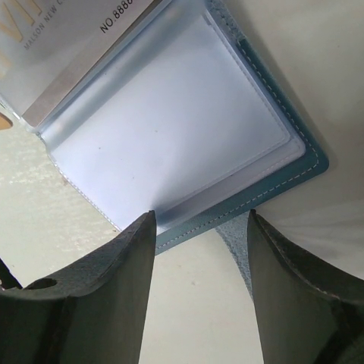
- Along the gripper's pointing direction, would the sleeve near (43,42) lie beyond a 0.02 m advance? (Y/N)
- Y
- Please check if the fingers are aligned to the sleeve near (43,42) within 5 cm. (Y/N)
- N
